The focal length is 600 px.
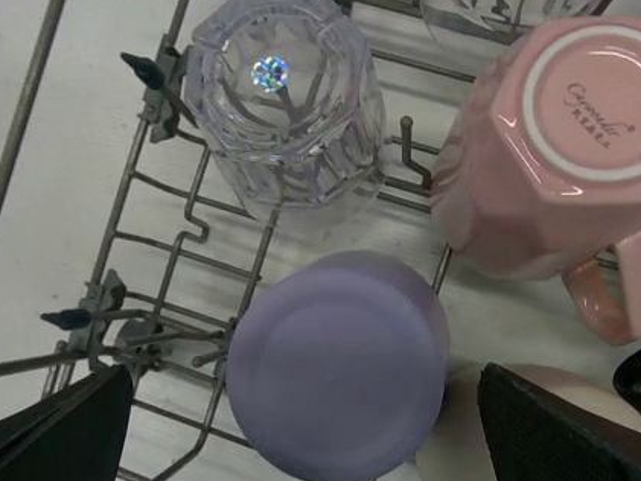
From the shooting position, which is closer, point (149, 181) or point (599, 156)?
point (599, 156)

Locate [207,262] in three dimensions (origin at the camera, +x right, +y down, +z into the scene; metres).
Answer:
(-0.064, 0.013, 0.337)

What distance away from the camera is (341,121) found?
207 mm

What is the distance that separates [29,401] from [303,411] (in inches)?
10.62

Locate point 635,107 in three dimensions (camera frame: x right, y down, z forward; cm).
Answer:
(9.1, -3.8, 17.8)

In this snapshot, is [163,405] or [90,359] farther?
[163,405]

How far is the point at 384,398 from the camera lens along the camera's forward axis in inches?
6.21

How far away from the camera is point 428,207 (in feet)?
1.096

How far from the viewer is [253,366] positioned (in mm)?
163

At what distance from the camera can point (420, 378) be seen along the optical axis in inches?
6.22

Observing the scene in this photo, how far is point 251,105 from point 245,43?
0.022 metres

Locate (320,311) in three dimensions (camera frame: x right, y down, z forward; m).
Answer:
(0.000, 0.019, 0.162)

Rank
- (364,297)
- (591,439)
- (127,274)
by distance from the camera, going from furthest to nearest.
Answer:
(127,274) → (364,297) → (591,439)

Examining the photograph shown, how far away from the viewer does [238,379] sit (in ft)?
0.538

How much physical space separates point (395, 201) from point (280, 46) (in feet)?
0.462

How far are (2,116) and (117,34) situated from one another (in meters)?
0.089

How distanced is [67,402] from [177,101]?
0.182m

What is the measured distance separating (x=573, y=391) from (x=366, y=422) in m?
0.068

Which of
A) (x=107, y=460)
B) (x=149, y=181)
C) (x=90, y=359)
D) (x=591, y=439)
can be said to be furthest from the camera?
(x=149, y=181)

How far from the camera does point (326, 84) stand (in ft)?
0.688

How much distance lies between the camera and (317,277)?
0.539 ft

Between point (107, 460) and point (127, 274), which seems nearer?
point (107, 460)

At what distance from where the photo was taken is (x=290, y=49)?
21.4cm
